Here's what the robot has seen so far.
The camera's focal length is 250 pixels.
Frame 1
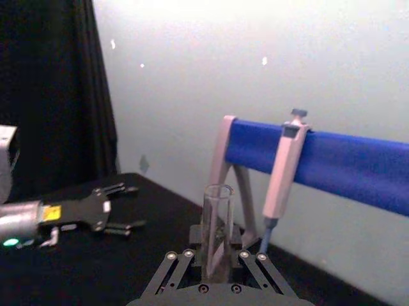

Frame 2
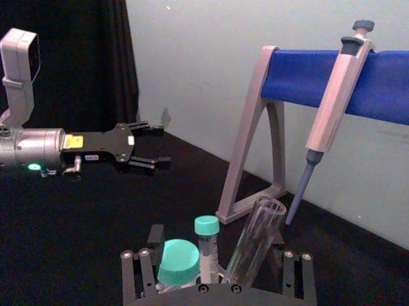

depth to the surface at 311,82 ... 0.31 m
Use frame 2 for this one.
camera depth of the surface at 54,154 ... 0.33 m
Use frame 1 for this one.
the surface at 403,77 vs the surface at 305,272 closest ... the surface at 403,77
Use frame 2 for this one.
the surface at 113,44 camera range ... 0.87 m
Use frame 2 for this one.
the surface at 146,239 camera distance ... 0.37 m
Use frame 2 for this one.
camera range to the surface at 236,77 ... 0.56 m
